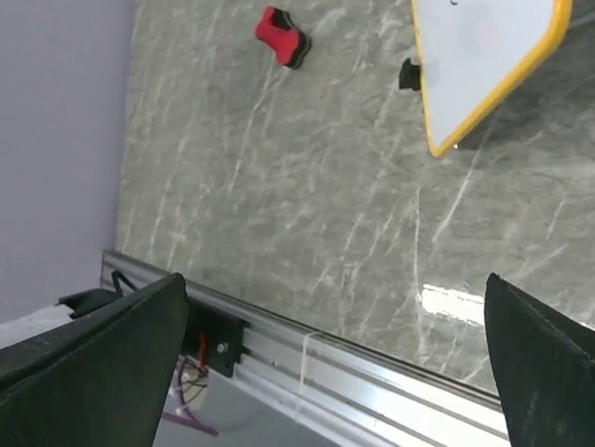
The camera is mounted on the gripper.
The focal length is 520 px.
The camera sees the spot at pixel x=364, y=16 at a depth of 47.6cm.
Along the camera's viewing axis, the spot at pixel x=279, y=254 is 56.2cm out.
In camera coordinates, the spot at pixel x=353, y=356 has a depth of 47.6cm.
